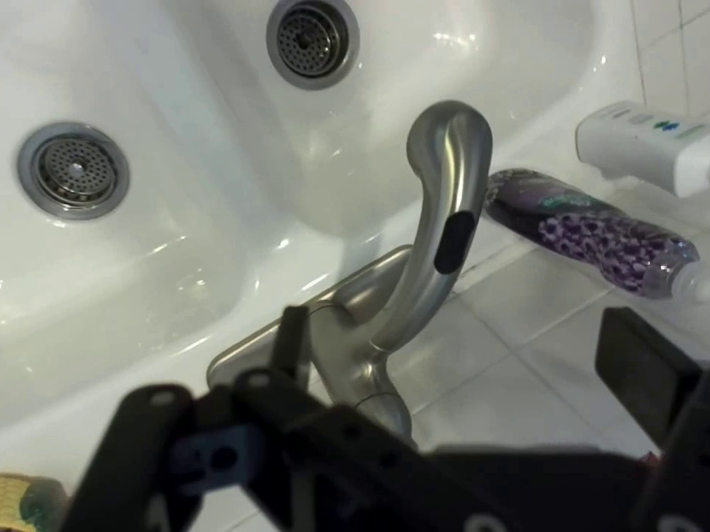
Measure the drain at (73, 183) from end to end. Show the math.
True size ≈ 11.1 cm
Edges: (73, 123), (73, 219)
Size in pixels = 219 - 123 = 96 px
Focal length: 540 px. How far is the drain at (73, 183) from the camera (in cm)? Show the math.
Depth = focal length × true size / size in pixels = 540 × 11.1 / 96 = 62.4 cm
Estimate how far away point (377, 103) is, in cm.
70.1
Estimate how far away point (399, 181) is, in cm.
60.9
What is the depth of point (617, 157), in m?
0.55
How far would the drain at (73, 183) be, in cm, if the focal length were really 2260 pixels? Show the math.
Depth = focal length × true size / size in pixels = 2260 × 11.1 / 96 = 261.3 cm
